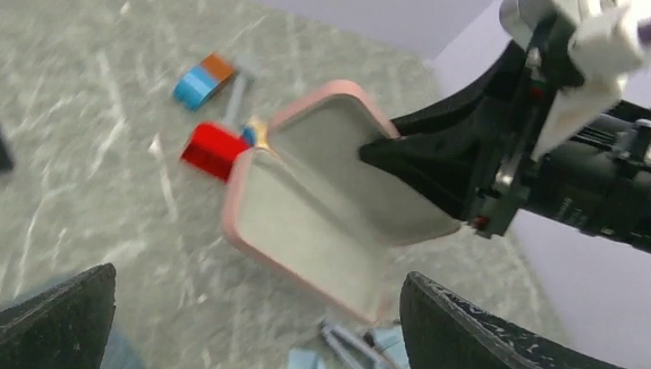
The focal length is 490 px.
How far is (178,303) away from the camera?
0.401 m

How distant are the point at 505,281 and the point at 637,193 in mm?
538

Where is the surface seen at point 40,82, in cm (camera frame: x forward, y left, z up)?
(43.7, 26.6, 9.6)

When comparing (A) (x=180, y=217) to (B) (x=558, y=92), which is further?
(A) (x=180, y=217)

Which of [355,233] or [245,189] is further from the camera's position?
[355,233]

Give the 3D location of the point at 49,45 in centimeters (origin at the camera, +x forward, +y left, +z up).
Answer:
(46.6, 27.3, 13.7)

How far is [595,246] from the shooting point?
0.777m

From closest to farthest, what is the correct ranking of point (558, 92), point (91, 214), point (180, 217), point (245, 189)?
point (558, 92), point (245, 189), point (91, 214), point (180, 217)

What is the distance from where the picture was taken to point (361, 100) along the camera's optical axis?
290mm

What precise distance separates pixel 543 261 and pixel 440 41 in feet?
1.483

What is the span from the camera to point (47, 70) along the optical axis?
449 mm

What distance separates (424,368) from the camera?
0.124m

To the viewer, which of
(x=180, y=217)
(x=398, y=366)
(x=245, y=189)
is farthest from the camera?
(x=398, y=366)

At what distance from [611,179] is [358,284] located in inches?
6.74

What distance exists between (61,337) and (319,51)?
0.711 metres

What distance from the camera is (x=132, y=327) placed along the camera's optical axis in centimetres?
36.6

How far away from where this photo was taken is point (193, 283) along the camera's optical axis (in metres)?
0.421

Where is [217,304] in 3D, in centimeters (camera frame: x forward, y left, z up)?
(42.3, 9.7, -10.7)

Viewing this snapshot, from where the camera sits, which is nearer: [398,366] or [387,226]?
[387,226]

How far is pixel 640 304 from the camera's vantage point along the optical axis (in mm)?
728

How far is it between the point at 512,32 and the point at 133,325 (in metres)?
0.327

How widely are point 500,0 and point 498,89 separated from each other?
2.527 feet

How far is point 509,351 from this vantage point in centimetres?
8.7
